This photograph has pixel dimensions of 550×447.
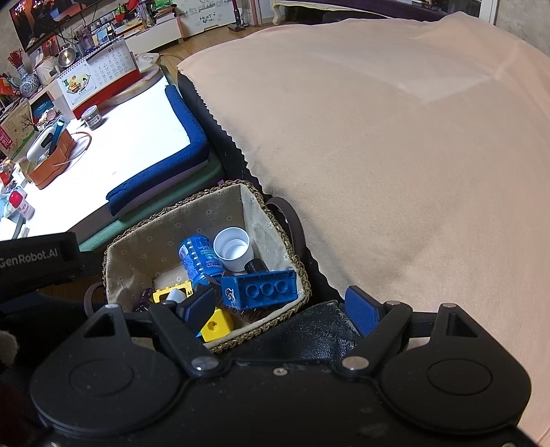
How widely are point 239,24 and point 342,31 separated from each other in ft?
6.705

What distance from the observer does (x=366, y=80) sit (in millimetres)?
328

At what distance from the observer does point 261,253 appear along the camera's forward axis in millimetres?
346

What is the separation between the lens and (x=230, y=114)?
14.00 inches

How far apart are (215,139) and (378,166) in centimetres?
29.8

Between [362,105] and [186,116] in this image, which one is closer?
[362,105]

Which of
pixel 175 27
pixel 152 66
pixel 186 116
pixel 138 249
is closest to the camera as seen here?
pixel 138 249

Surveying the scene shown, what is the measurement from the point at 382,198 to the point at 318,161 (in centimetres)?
8.0

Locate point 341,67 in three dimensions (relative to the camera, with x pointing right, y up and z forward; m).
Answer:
(0.100, 0.272, 0.366)

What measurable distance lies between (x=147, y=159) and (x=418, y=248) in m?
0.461

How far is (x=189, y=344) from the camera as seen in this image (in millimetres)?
63

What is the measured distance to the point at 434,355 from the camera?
2.12 inches

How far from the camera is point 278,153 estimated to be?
289 millimetres

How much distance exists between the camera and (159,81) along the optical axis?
655mm

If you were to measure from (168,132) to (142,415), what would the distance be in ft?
1.755

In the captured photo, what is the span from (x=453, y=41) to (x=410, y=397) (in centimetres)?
78.0

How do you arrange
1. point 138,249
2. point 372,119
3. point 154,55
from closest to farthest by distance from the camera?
point 372,119 < point 138,249 < point 154,55

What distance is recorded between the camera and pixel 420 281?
19.0 centimetres

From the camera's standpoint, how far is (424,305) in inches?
7.16

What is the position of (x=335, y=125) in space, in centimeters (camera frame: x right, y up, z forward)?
(6.4, 12.2, 28.5)

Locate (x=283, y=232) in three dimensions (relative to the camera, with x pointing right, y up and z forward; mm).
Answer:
(2, -5, 285)

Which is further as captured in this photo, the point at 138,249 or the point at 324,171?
the point at 138,249

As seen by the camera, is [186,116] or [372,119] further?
[186,116]
